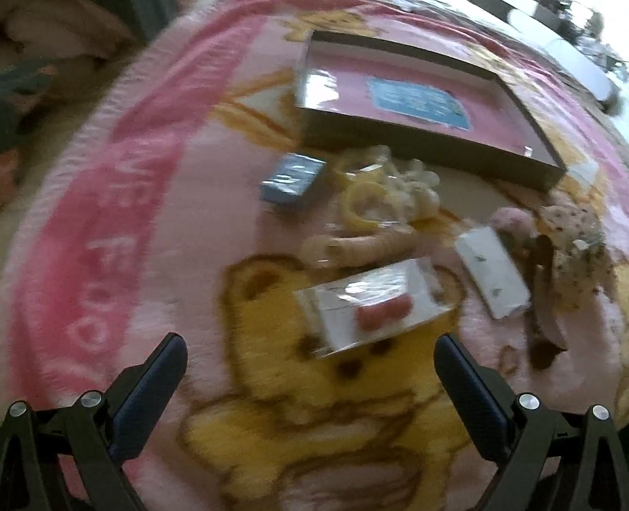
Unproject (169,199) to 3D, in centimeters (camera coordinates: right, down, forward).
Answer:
(-11.0, -4.3, 20.8)

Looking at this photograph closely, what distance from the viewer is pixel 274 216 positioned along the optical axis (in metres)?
0.205

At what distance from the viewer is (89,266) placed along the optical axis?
0.175 metres

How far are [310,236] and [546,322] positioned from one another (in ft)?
0.589

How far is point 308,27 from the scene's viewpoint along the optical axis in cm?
42.2

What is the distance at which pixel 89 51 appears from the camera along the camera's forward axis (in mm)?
294

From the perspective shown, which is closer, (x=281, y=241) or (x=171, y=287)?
(x=171, y=287)

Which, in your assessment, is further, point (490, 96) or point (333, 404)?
point (490, 96)

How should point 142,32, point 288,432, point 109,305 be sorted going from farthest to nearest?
1. point 142,32
2. point 109,305
3. point 288,432

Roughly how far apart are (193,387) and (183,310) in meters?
0.047

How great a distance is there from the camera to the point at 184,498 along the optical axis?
0.369 feet

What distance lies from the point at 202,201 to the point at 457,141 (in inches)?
8.46

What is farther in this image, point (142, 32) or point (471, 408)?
point (142, 32)

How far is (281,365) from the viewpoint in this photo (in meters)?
0.153

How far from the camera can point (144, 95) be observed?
0.945ft

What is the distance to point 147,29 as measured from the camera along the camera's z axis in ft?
0.968

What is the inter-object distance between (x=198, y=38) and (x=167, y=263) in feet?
1.360

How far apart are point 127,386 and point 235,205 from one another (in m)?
0.157

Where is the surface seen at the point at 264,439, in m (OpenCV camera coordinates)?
(-0.026, 0.096, 0.134)

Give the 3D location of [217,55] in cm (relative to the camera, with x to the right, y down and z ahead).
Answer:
(-13.6, -28.4, 34.4)

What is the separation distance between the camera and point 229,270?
0.595 feet

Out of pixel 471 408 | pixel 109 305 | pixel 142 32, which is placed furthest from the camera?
pixel 142 32

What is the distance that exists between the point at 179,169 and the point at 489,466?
320mm
